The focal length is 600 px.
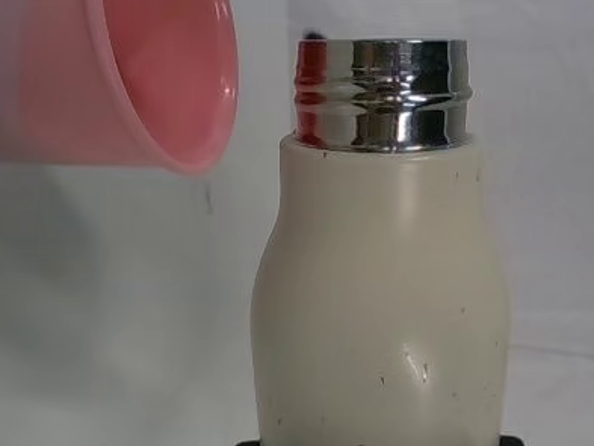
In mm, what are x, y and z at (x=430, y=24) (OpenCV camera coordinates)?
(121, -178, 540)

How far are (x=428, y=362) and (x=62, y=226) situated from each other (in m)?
0.16

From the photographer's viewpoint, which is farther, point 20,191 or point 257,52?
point 257,52

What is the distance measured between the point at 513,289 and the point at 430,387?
40.9cm

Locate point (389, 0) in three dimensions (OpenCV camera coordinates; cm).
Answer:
(8.5, -20.2, 55.1)

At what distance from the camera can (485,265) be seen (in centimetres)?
13.7

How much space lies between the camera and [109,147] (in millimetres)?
139

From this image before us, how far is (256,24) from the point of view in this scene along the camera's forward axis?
44.5 centimetres

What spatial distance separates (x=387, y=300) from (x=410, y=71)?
1.91 inches

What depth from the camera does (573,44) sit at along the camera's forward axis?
0.50 m

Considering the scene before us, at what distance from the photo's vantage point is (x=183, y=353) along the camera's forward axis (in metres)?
0.31

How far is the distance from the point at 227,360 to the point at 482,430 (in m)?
0.24

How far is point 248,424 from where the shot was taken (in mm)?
384

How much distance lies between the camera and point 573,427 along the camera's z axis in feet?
1.62

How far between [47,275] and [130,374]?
0.07 m

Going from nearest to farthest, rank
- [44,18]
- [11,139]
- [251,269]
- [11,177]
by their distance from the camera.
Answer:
1. [44,18]
2. [11,139]
3. [11,177]
4. [251,269]

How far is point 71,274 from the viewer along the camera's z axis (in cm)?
23.4

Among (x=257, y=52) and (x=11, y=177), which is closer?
(x=11, y=177)

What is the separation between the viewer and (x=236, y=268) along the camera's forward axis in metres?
0.38

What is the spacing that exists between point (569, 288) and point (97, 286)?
15.85 inches

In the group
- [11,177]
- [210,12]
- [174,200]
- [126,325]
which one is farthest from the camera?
[174,200]

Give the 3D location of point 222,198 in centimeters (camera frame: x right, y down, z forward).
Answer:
(-4.4, -1.4, 37.0)

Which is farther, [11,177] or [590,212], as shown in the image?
[590,212]
